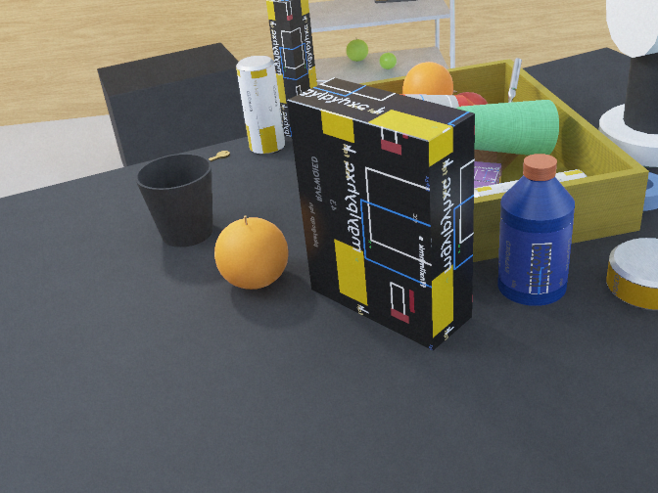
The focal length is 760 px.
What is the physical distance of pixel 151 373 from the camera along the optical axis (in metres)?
0.729

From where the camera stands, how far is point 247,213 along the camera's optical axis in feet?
3.177

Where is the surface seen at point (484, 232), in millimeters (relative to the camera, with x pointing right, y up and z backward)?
(166, 15, -815)

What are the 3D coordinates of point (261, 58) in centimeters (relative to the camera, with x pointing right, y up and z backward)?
(-9.4, 26.3, -105.9)

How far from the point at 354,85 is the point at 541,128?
309mm

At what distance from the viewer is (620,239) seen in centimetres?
84.5

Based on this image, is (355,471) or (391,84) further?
(391,84)

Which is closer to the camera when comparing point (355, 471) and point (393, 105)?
point (355, 471)

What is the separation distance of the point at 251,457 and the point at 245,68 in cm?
58.4

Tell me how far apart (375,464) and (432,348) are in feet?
0.475

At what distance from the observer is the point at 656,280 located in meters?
0.722

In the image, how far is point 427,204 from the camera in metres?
0.633

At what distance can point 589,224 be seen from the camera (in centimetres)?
83.8

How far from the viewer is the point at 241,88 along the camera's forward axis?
1.058 meters

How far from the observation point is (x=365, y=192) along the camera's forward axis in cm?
68.1

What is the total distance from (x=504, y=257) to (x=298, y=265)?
0.234 m

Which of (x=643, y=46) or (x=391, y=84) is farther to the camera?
(x=391, y=84)
